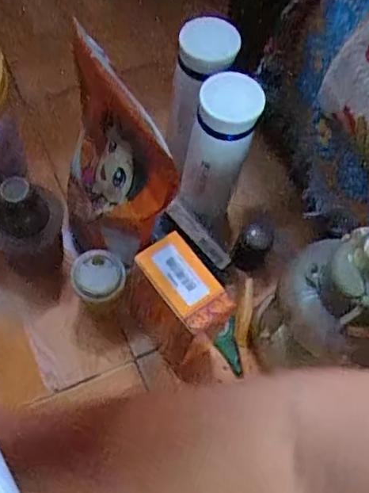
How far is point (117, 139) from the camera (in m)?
0.552
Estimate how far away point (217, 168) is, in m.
0.595
